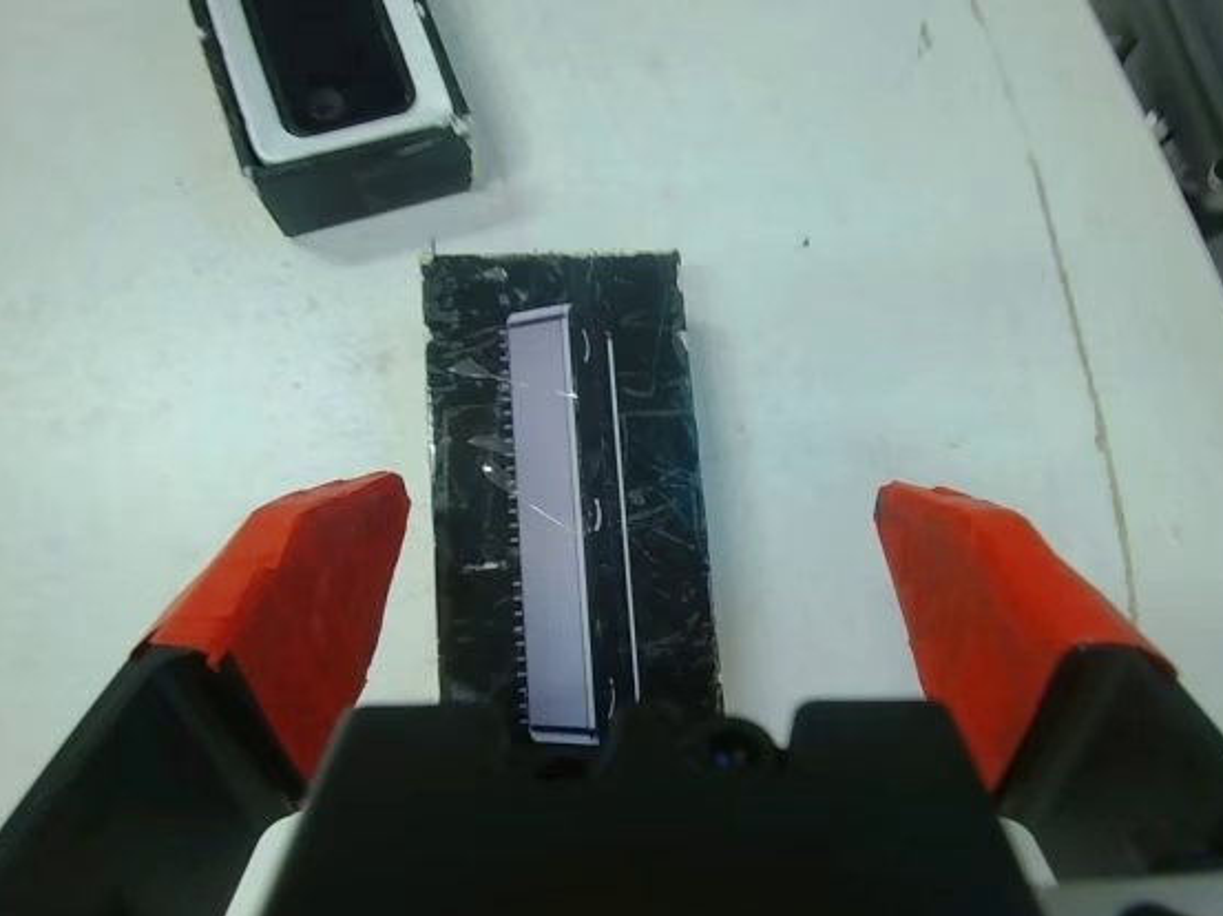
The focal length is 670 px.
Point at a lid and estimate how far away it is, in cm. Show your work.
Position in the image: (558, 514)
Edges: (438, 502), (701, 491)
Span in the image = √((701 − 438)² + (502 − 491)²) = 263 px
Actual span ≈ 5.2 cm
Depth = focal length × actual span / span in the image = 670 × 5.2 / 263 = 13.2 cm
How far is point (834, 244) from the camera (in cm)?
18.1
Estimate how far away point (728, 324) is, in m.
0.17
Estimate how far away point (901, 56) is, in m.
0.19
